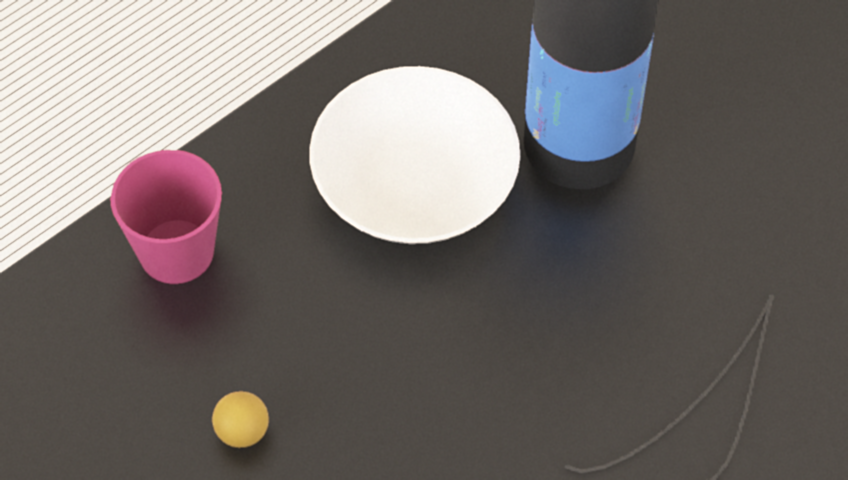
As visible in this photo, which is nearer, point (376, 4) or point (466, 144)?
point (466, 144)

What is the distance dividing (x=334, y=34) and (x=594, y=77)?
1276 millimetres

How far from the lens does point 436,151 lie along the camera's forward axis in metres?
1.67

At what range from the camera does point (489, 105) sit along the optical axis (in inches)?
64.99

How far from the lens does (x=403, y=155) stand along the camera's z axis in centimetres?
166.4

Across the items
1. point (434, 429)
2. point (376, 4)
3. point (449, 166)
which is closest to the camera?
point (434, 429)

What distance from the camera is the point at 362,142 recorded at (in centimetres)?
166.4

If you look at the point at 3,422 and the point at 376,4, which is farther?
the point at 376,4

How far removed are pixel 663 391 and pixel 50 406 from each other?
0.45 meters

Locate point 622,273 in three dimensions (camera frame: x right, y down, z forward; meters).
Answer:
(0.150, 0.025, 1.614)

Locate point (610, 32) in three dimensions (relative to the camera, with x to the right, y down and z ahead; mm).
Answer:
(129, -144, 1481)

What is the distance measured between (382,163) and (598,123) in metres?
0.18

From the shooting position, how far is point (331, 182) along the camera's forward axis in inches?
64.15

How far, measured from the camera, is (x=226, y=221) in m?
1.64

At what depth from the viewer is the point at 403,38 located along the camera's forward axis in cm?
172.7

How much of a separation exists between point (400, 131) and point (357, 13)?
3.725ft

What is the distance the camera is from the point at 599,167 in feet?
5.35
